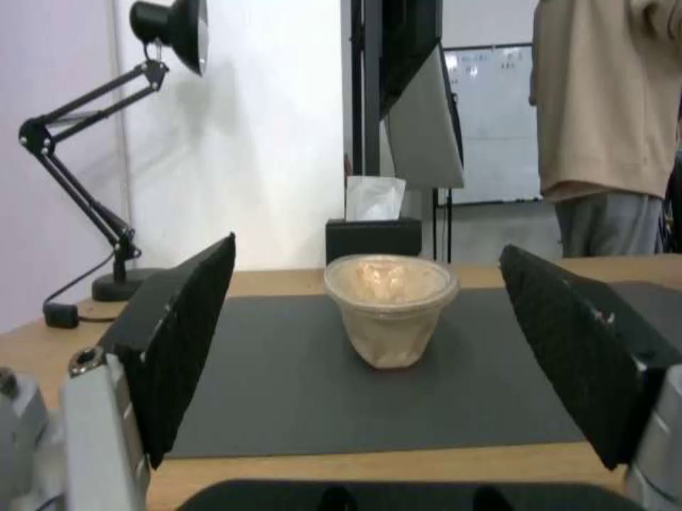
Give the depth of the tan round lidded bowl relative to the camera. A rough figure will do. Don't guess: give not visible if it isn't shown.
0.31 m
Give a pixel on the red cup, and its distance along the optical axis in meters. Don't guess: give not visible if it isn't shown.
not visible
Of the point at 150,196 and the point at 647,183, which is a longer way from the camera?
the point at 647,183
